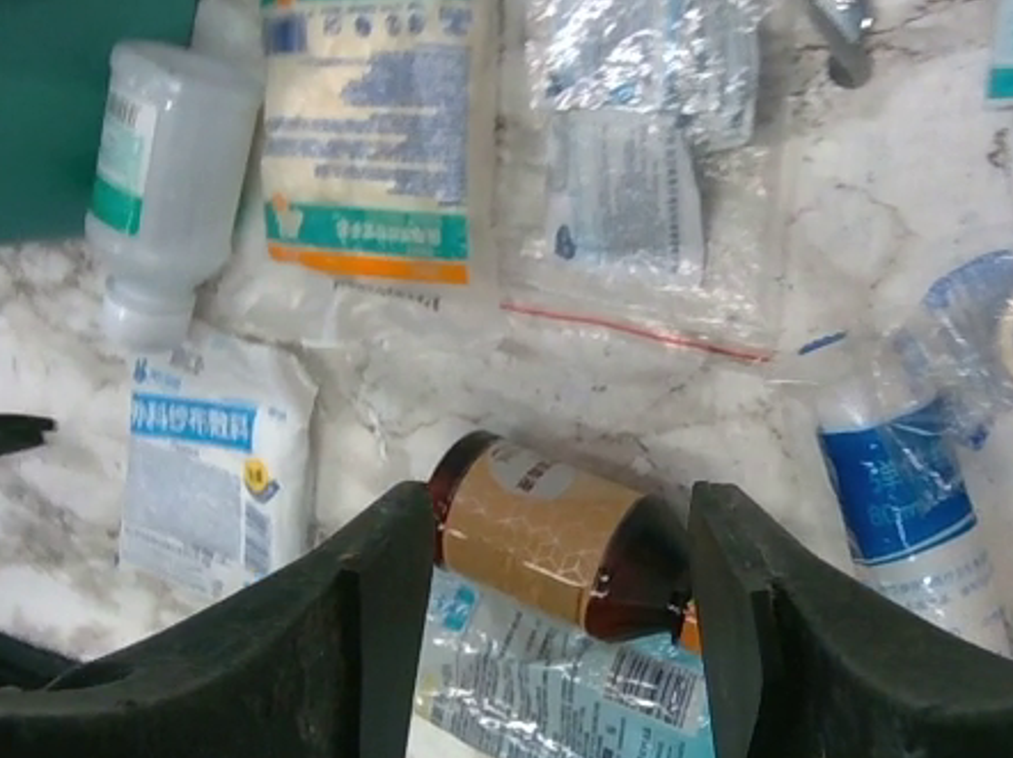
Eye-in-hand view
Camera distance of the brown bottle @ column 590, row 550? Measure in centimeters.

~24.3 centimetres

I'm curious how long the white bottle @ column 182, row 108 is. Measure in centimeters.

~10.1 centimetres

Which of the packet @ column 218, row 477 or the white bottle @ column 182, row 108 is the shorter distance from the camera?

the white bottle

